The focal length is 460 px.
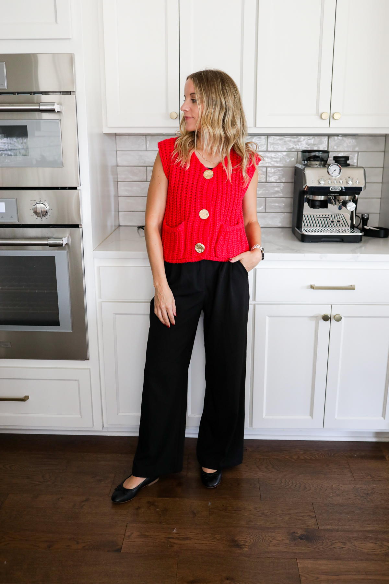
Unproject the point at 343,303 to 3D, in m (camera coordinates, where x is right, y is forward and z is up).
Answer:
(0.63, 1.95, -0.05)

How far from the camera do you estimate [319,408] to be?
2.07 m

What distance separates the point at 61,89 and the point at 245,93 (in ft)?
2.55

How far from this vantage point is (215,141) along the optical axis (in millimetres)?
1557

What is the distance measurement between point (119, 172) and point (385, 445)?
73.5 inches

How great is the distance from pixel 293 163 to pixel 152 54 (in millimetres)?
879

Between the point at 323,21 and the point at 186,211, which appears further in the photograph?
the point at 323,21

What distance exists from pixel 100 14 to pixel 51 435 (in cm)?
188

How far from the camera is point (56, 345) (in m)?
1.99

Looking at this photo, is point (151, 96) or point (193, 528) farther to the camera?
point (151, 96)

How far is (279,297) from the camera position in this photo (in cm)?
194

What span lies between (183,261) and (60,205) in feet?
1.91

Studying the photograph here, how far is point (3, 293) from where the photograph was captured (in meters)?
1.95

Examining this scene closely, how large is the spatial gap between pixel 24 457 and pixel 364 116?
2115 mm

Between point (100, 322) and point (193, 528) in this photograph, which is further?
point (100, 322)

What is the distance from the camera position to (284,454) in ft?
6.80

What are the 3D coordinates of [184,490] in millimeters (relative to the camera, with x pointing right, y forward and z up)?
(-38, 1830, -783)

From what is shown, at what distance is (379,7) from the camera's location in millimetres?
1925

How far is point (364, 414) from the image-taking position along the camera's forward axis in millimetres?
2084

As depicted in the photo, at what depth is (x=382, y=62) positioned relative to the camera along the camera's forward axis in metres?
1.98

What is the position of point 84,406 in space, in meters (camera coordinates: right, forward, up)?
(-0.50, 2.10, -0.52)
